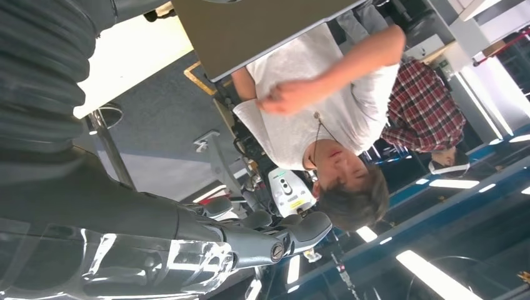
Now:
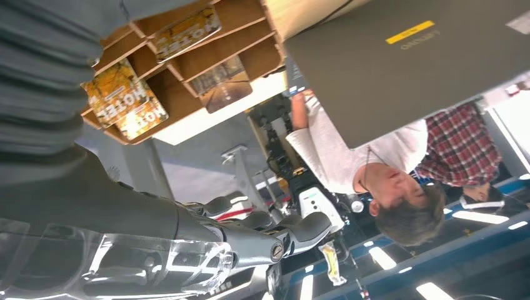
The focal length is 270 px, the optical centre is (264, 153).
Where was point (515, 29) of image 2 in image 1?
out of view
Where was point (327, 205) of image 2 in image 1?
[297, 183]
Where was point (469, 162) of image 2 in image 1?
[435, 126]
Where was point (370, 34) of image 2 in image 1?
out of view
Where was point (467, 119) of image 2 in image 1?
[431, 84]
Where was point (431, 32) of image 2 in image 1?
out of view
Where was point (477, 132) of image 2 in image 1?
[441, 96]
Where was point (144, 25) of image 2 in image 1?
out of view
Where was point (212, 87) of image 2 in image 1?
out of view
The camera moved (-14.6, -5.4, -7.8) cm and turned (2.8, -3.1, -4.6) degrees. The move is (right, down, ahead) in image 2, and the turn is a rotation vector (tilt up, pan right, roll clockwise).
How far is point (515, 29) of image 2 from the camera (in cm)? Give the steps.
Same point in image 1: out of view, so can't triangulate
Depth by eye ≈ 36.1 cm
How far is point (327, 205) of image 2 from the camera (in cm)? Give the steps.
Same point in image 1: (297, 183)
Lens distortion: small
With the camera's turn undone = (297, 183) rotated by (-2.8, 3.1, 4.6) degrees = (309, 200)
Shift in x = 309 - 327 = -18 px
Pixels from centre = 309 - 264 = 45 px
Depth = (focal length * move right - pixels from centre * move ahead) / shift = (270 * (-14.6) - 45 * (-7.8)) / (-18) = (-3942 - (-351)) / (-18) = -3591 / (-18) = 199.5 cm
